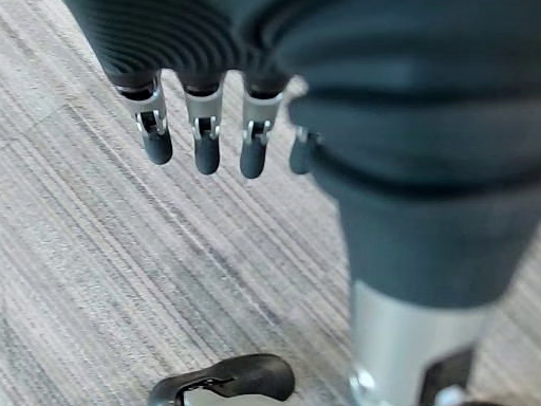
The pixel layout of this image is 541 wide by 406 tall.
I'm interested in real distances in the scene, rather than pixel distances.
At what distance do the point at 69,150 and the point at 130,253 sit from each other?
178 millimetres

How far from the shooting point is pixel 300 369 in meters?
0.444

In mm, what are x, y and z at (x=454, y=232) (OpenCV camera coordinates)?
(37, 6, 68)

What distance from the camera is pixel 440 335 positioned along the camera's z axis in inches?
3.63

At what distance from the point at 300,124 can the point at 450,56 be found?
0.088 ft

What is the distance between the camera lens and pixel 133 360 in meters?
0.424

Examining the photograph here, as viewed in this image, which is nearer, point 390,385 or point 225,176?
point 390,385

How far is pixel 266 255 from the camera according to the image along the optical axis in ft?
1.564

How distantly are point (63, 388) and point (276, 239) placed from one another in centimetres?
34.2

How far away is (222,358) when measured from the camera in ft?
1.431

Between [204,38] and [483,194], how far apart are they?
62 millimetres

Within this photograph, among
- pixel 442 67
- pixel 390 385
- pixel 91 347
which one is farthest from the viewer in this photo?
pixel 91 347

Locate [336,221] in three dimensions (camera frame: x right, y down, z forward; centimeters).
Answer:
(9.9, 2.9, 50.3)

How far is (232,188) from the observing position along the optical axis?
495 millimetres

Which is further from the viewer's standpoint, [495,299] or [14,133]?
[14,133]

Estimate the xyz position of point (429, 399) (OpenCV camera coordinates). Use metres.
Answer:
(0.060, 0.074, 0.125)

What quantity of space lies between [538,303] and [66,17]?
85.6cm

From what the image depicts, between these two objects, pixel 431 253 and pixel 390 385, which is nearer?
pixel 431 253

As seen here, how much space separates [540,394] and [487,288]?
0.575 metres

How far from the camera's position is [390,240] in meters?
0.073

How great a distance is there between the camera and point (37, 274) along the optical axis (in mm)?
434

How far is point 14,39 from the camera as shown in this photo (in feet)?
1.664

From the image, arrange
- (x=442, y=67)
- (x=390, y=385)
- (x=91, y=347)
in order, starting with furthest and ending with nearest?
(x=91, y=347) > (x=390, y=385) > (x=442, y=67)
